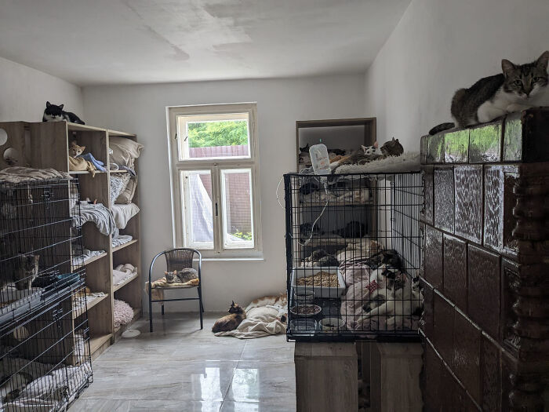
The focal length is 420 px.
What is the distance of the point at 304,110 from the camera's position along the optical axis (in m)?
4.41

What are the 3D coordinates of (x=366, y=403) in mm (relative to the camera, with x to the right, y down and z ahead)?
(469, 1006, 2123)

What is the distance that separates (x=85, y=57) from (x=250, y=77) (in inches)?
62.5

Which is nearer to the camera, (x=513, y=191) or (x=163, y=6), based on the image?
(x=513, y=191)

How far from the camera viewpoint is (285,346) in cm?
367

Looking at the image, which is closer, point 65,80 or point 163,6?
point 163,6

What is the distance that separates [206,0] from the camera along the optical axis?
2270 mm

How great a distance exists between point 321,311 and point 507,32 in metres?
1.36

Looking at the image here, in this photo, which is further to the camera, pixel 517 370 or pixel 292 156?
pixel 292 156

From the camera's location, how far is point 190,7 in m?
2.38

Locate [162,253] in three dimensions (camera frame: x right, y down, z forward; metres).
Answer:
(-1.21, 0.51, 4.50)

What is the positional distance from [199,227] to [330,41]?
99.6 inches

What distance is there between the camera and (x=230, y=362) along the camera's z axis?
341 cm

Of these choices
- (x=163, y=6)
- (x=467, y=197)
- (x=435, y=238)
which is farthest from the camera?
(x=163, y=6)

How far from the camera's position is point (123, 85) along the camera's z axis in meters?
4.51

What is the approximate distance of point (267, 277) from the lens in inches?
182

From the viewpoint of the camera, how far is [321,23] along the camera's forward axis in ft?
9.00

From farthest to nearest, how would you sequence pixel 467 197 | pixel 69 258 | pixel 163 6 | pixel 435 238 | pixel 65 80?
pixel 65 80 > pixel 69 258 > pixel 163 6 > pixel 435 238 > pixel 467 197

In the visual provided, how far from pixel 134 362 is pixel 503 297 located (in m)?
3.30

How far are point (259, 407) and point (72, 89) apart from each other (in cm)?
363

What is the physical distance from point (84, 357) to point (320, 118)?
3.11 meters

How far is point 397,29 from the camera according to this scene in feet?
9.27

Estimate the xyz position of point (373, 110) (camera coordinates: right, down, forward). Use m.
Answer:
(0.93, -0.89, 3.90)
